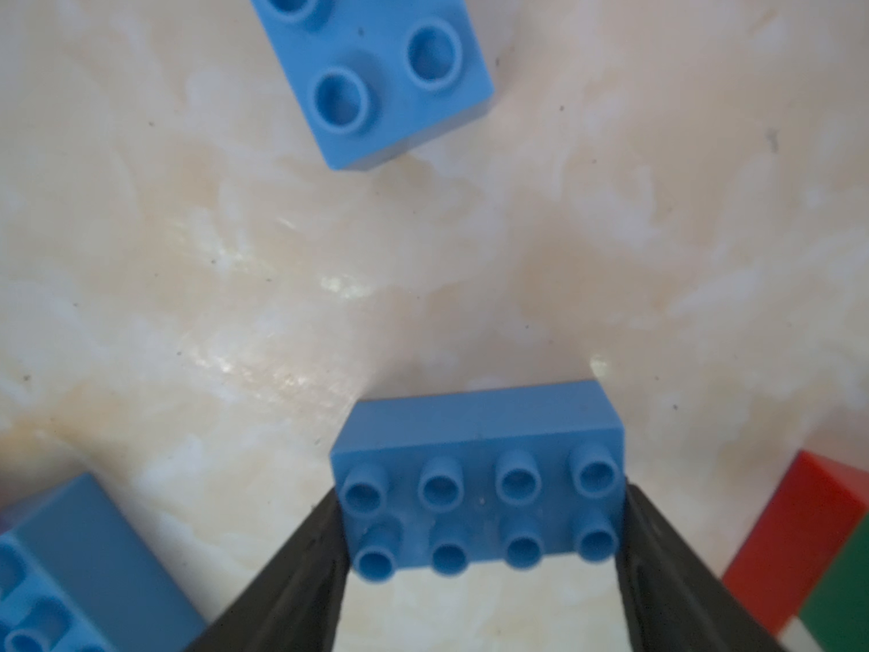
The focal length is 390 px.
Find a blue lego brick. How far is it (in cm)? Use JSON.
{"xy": [486, 475], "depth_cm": 8.4}
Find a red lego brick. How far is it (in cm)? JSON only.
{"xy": [824, 497], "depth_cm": 9.8}
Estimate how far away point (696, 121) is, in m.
0.086
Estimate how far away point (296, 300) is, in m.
0.093
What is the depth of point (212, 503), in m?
0.106
